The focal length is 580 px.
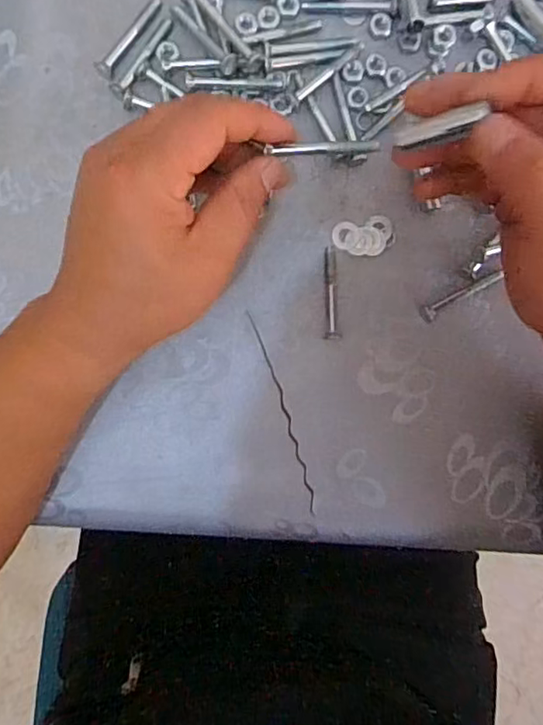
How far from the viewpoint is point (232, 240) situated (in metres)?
0.266

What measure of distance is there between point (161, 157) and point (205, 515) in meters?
0.214

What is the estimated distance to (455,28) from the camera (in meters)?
0.344

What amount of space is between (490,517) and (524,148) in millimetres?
228

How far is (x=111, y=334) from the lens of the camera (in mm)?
256

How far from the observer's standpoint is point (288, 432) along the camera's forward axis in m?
0.353

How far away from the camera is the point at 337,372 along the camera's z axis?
13.89 inches

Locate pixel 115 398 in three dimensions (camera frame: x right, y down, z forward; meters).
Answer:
(-0.094, 0.022, 0.347)

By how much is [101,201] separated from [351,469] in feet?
0.704

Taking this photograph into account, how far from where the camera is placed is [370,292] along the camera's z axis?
1.160 feet

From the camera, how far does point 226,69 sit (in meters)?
0.336

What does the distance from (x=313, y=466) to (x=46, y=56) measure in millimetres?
290

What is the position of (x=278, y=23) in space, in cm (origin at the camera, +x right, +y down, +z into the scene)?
(0.4, -20.1, 34.3)

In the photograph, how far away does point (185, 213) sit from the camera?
0.788ft

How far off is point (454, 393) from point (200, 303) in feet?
0.573

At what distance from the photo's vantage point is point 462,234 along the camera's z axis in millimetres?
353

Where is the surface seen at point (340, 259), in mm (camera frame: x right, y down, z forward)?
(42, -62, 351)

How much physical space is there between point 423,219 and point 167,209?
0.600 feet
